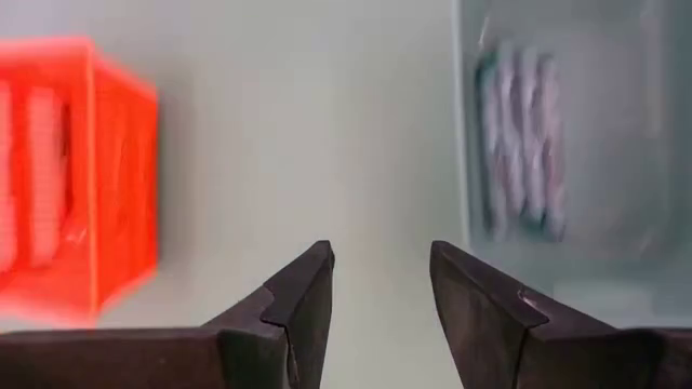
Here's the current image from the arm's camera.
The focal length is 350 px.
[INFO] the spot at pixel (103, 97) depth: 19.9 centimetres
[INFO] depth to the spot at pixel (233, 276): 24.2 centimetres
[INFO] estimated depth of the spot at pixel (540, 195): 18.4 centimetres
[INFO] depth reading for the spot at pixel (331, 123): 21.8 centimetres
[INFO] distance from camera to the spot at pixel (469, 322): 7.8 centimetres
[INFO] estimated 3D distance, the spot at pixel (346, 323) to the spot at pixel (469, 322): 15.6 centimetres
[INFO] the spot at pixel (346, 323) range from camera: 22.2 centimetres
[INFO] distance from camera to the spot at pixel (138, 62): 25.1 centimetres
